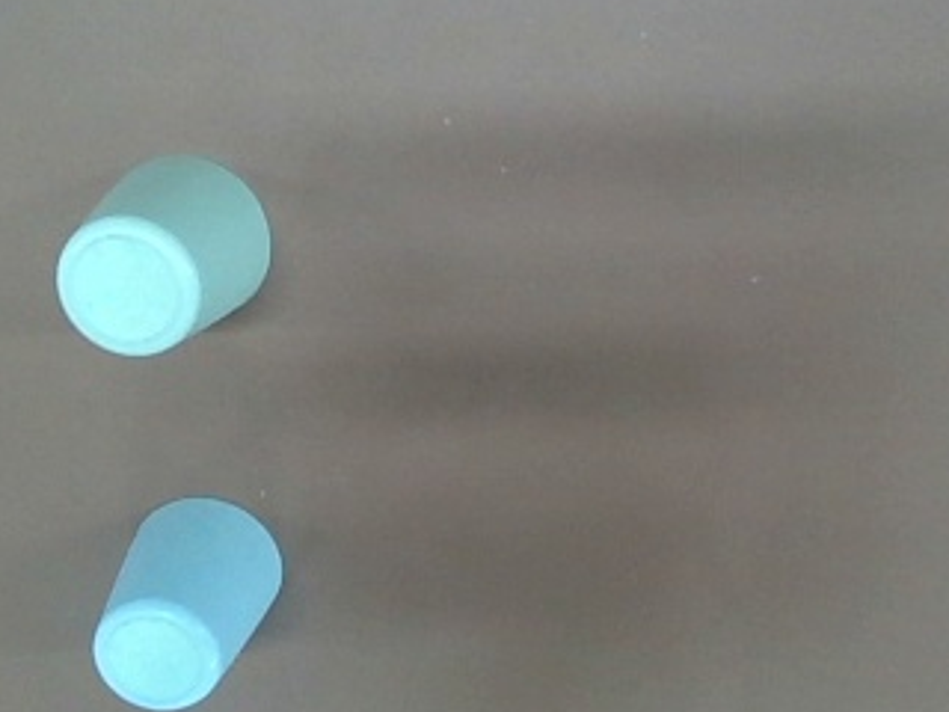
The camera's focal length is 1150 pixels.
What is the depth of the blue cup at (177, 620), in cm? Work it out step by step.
Actual span ≈ 10.3 cm
Endpoints: (136, 703), (236, 504)
Span in pixels = √((236 - 136)² + (703 - 504)²) = 223 px
Distance from the camera = focal length × actual span / span in pixels = 1150 × 10.3 / 223 = 53.1 cm
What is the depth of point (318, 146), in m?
0.50
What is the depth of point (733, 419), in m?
0.54
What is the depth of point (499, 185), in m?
0.51
